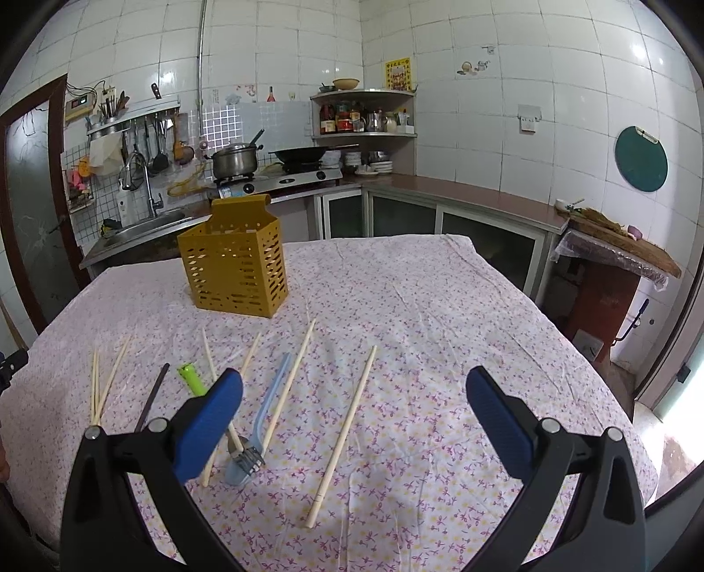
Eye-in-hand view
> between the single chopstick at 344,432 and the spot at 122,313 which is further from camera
the spot at 122,313
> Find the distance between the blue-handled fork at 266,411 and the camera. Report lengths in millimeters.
246 mm
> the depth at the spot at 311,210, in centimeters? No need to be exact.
140 cm
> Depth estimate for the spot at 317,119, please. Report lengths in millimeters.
1717 mm
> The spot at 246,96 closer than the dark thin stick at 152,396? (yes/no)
no
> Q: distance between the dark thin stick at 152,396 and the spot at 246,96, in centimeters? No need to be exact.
181 cm
